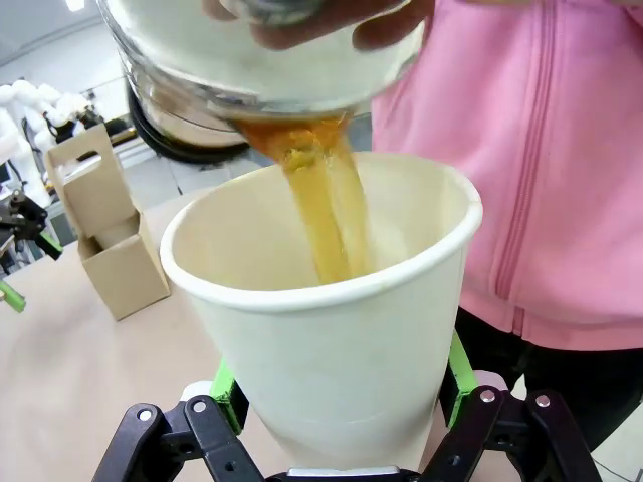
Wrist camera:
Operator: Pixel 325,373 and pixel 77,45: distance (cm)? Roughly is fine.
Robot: 651
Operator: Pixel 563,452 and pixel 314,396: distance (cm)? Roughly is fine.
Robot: 7
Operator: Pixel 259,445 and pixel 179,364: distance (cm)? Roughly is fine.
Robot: 13
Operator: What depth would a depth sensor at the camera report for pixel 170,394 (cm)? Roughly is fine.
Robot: 30
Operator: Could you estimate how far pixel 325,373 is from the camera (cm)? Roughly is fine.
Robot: 8
